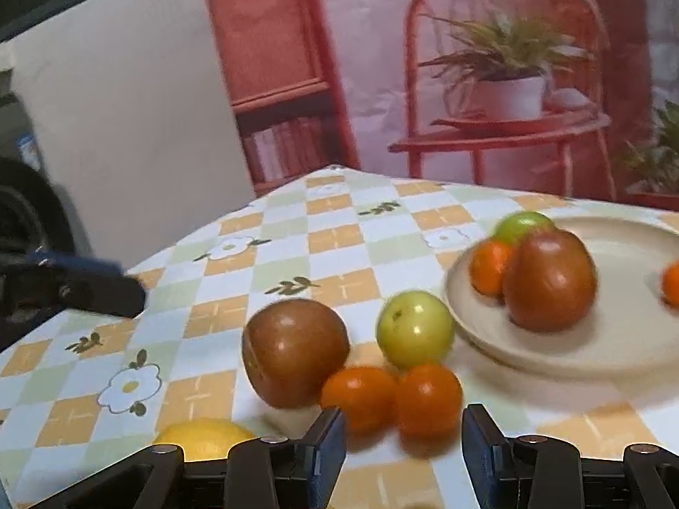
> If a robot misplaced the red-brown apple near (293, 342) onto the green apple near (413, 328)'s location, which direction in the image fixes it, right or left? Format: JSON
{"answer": "left"}
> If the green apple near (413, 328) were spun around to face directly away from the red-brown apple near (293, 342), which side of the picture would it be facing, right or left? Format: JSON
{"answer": "right"}
